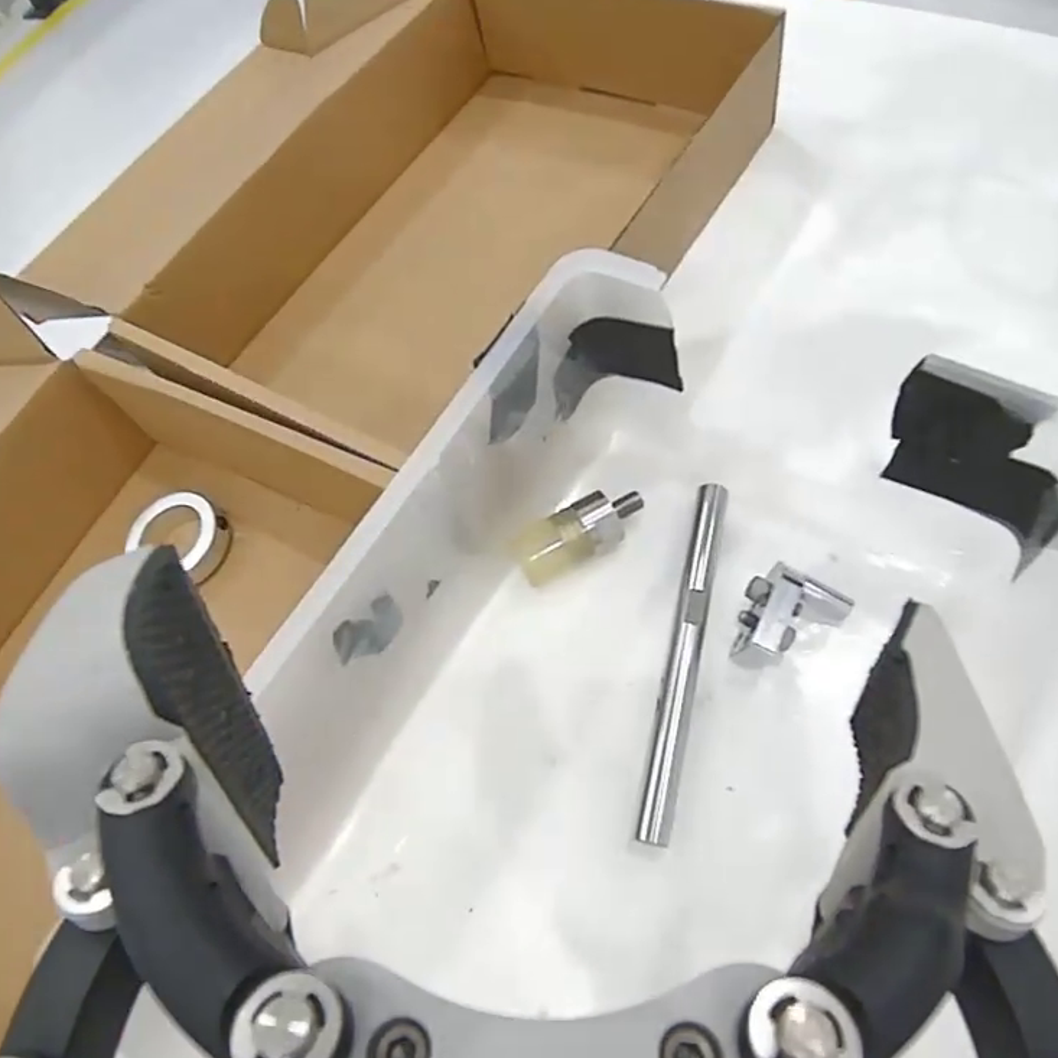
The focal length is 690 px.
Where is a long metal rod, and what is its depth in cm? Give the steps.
Position in the image: (684, 660)
Opposite edges: (650, 845), (713, 484)
Apparent size = sqrt((713 - 650)**2 + (845 - 484)**2) = 366 px
Actual size ~ 15.0 cm
Distance = focal length * actual size / apparent size = 690 * 15.0 / 366 = 28.3 cm
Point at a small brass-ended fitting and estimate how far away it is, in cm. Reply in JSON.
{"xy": [582, 529], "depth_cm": 29.2}
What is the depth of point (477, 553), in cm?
29.0
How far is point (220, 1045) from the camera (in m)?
0.061
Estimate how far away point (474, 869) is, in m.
0.264
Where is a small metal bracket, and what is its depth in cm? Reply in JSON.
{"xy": [787, 624], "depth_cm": 25.8}
